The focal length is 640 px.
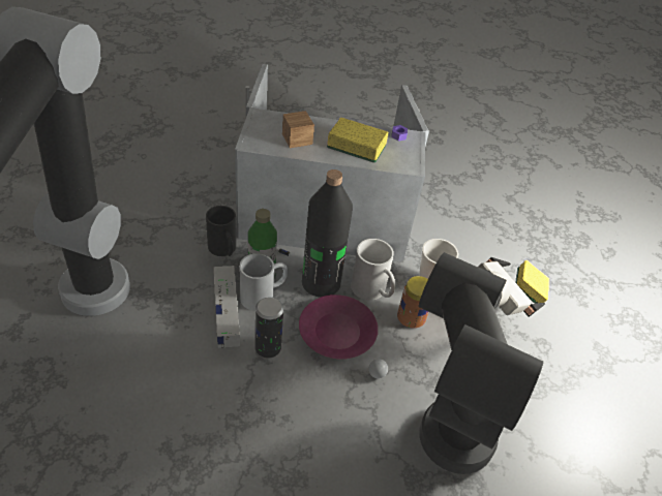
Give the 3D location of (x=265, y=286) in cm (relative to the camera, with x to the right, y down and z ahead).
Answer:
(-13.5, 7.9, 130.4)

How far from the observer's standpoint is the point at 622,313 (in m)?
1.44

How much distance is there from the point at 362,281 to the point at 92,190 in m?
0.57

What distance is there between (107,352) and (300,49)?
1.30 metres

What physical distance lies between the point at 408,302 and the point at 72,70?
0.75 meters

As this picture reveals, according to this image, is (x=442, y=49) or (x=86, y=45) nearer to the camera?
(x=86, y=45)

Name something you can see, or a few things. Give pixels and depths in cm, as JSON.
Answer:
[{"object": "plate", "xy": [338, 327], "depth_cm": 133.7}, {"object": "sponge", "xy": [357, 140], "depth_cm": 131.3}, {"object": "box", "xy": [227, 307], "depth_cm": 130.2}]

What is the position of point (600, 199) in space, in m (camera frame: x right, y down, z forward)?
(0.730, -0.130, 1.724)

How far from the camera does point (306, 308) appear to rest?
1342 mm

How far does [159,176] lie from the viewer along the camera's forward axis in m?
1.62

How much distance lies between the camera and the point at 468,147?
1.84 m

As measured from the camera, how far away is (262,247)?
1317mm

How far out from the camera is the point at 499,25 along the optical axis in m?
2.40

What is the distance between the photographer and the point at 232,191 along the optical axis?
1.61 m

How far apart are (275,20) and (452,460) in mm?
1703

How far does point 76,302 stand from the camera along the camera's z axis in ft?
4.20

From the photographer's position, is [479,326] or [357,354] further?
[357,354]

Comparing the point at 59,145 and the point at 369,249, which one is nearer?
the point at 59,145
